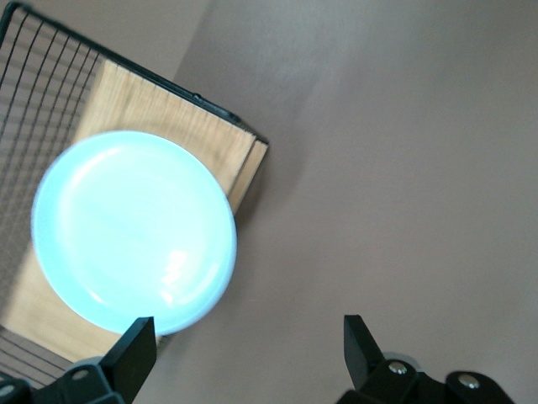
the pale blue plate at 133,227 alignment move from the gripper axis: 4.5 inches to the left, then 0.9 inches up
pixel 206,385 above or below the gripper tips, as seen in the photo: below
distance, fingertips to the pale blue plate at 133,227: 7.1 inches
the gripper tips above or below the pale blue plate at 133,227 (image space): below
